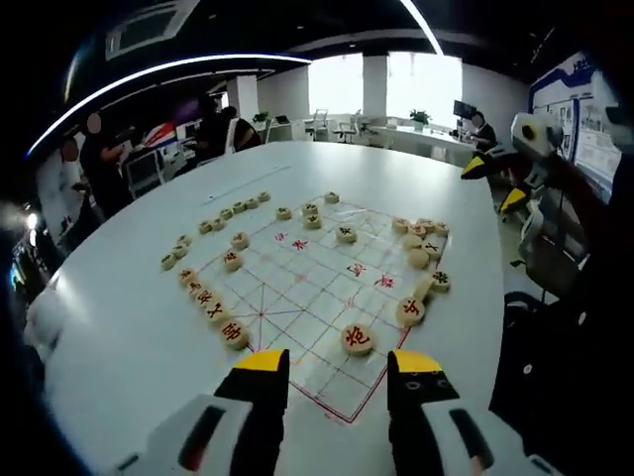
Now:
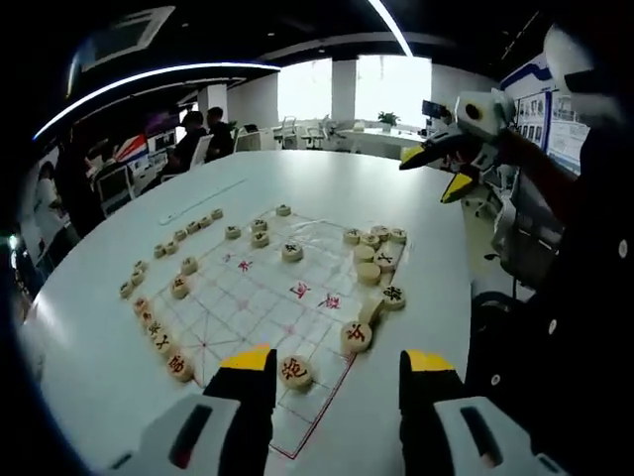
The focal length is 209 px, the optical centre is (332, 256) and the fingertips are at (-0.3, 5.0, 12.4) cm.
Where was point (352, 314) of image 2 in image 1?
[405, 292]
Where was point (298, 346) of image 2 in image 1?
[359, 317]
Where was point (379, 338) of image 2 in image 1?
[430, 314]
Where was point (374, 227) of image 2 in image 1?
[420, 219]
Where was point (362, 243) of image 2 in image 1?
[410, 232]
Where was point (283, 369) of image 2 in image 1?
[347, 336]
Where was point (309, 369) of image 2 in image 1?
[370, 337]
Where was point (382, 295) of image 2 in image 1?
[432, 278]
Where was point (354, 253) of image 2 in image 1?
[403, 240]
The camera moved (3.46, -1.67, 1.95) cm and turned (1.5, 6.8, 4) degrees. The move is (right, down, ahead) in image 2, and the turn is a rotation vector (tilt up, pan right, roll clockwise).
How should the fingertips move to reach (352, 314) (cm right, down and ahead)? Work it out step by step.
Same point in image 1: (405, 292)
Lens distortion: too large to triangulate
Depth by eye ≈ 19.3 cm
Right of the camera ≈ 1.9 cm
Down from the camera ≈ 5.5 cm
From the fingertips = (right, down, depth) − fingertips = (1.9, 5.5, 19.3) − (-0.3, 5.0, 12.4) = (2.2, 0.5, 6.9) cm
Is that point where the fingertips would close? no
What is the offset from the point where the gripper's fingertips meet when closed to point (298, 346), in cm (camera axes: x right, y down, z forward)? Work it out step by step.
Same point in image 1: (359, 317)
Lens distortion: small
With the camera's turn undone = (359, 317) rotated by (-1.5, -6.8, -4) degrees = (339, 321)
Parallax in x = 339 − 298 = 41 px
Pixels from centre = 339 − 332 = 7 px
Depth = (focal length × move right − pixels from centre × move ahead) / parallax = (209 × 3.46 − 7 × 1.95) / 41 = (723.14 − 13.65) / 41 = 709.49 / 41 = 17.3 cm
Right of the camera ≈ -3.0 cm
Down from the camera ≈ 8.1 cm
From the fingertips = (right, down, depth) − fingertips = (-3.0, 8.1, 17.3) − (-0.3, 5.0, 12.4) = (-2.7, 3.1, 4.9) cm
Is that point where the fingertips would close? no
